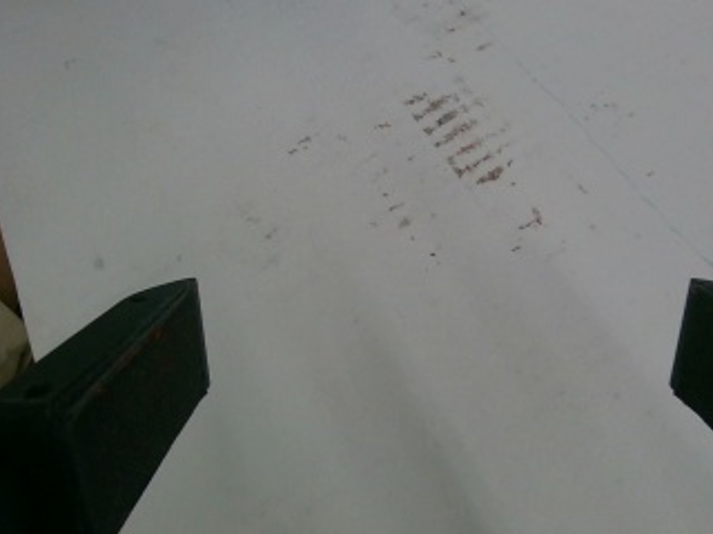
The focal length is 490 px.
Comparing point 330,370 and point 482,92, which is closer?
point 330,370

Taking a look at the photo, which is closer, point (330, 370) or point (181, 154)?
point (330, 370)

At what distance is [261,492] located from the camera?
202 millimetres

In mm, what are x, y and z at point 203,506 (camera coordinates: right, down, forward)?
(-62, 98, 202)

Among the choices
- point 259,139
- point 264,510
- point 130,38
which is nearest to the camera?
point 264,510

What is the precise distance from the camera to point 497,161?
10.13 inches

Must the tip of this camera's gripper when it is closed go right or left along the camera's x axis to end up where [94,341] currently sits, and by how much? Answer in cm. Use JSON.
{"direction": "left", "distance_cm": 5.5}

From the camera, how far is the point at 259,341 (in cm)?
22.8

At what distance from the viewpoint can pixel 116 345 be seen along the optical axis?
0.229 ft

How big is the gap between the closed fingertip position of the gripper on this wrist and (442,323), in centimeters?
11.6

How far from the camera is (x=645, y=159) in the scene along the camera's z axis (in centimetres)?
25.1

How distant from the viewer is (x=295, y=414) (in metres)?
0.21

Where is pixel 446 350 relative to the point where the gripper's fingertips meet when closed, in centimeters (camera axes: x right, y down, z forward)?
(2.4, 3.2, 10.7)

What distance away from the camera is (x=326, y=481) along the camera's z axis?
0.20 m

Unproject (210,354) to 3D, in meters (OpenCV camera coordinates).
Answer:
(-0.066, 0.040, 0.228)

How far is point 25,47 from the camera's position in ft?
1.06

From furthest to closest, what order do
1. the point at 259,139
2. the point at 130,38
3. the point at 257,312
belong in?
the point at 130,38
the point at 259,139
the point at 257,312

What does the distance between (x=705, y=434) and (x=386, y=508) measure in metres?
0.14

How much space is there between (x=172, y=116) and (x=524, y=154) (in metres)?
0.20

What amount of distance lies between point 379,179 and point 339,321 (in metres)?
0.08

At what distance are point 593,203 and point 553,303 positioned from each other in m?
0.06

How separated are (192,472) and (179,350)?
0.15 m

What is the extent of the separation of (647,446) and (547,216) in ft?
0.38

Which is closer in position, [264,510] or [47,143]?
[264,510]

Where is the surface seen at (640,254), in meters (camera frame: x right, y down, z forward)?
(0.140, -0.006, 0.229)

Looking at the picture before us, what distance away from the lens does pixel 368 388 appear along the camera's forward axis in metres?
0.21

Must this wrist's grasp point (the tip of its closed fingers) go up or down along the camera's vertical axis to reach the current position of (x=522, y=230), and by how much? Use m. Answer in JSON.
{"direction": "up", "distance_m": 0.025}
